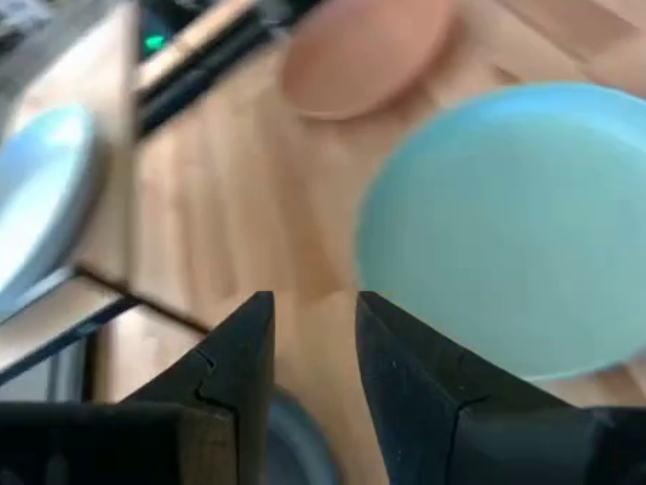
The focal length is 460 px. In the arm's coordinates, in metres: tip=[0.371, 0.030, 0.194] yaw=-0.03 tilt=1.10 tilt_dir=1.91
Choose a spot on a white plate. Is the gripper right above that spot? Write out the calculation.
White plate: pixel (4, 236)
Going straight down, the gripper lands at: (520, 455)
Gap right in the picture ~ -0.311 m
Gap up in the picture ~ 0.171 m
Picture right, in the arm's axes = (cos(yaw), sin(yaw)) = (cos(-0.03), sin(-0.03)) = (1.000, -0.030)
Picture up, in the arm's axes = (-sin(yaw), cos(yaw)) = (0.030, 1.000)
Move = gap right * picture right + gap up * picture up = -0.311 * (1.000, -0.030) + 0.171 * (0.030, 1.000) = (-0.306, 0.180) m
New position = tip + move = (0.371, 0.030) + (-0.306, 0.180) = (0.065, 0.210) m
Length of the move = sqrt((-0.306)**2 + 0.180**2) = 0.355 m
Lined up (within 0.02 m)? 0.355 >= 0.02, so no
